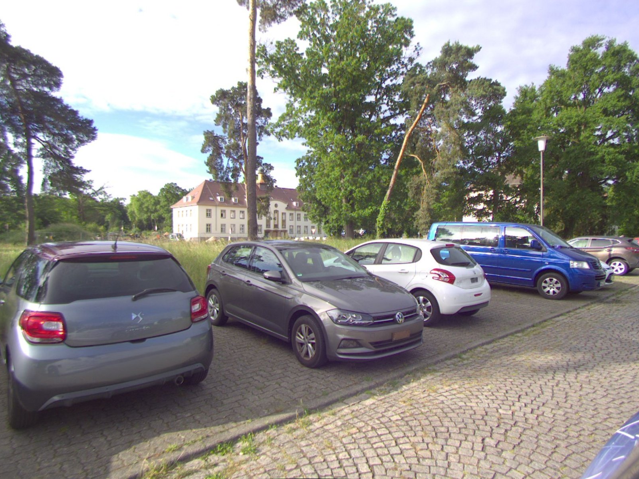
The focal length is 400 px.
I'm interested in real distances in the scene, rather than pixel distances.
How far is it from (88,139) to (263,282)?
142 ft

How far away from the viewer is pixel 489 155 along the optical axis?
50.9 m

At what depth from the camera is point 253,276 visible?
19.3 ft

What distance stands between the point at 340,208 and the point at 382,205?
5.81m

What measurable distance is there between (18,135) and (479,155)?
55.1 meters

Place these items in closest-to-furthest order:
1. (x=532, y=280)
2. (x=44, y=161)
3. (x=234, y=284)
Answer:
1. (x=234, y=284)
2. (x=532, y=280)
3. (x=44, y=161)

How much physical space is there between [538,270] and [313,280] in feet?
25.9

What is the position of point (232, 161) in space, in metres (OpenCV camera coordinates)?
(-11.99, -10.32, 54.20)

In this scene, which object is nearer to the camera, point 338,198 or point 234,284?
point 234,284

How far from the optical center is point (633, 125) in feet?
154

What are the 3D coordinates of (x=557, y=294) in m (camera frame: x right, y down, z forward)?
(6.01, 1.34, 10.19)

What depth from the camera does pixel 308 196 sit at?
252ft

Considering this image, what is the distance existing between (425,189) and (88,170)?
35790mm

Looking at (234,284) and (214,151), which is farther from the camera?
(214,151)

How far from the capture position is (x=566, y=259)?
1007 centimetres

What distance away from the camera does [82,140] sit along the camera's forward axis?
39730 mm

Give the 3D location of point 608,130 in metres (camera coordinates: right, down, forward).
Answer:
(37.85, -13.70, 52.59)

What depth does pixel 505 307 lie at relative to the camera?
8790mm

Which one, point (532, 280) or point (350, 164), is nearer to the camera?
point (532, 280)

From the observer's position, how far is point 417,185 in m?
41.3

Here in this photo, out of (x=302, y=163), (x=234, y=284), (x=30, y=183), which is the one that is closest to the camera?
(x=234, y=284)

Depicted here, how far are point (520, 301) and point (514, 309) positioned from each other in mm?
1095

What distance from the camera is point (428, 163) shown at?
147ft
